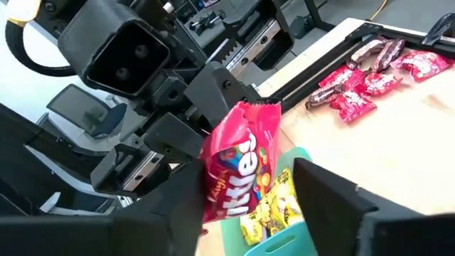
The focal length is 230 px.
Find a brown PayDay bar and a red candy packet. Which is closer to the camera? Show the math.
Brown PayDay bar: at (392, 50), depth ≈ 46.5 cm
Red candy packet: at (239, 153), depth ≈ 8.9 cm
Comparison: 8.9 < 46.5
Closer to the camera: red candy packet
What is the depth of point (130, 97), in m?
0.153
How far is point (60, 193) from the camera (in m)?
1.483
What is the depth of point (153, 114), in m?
0.163
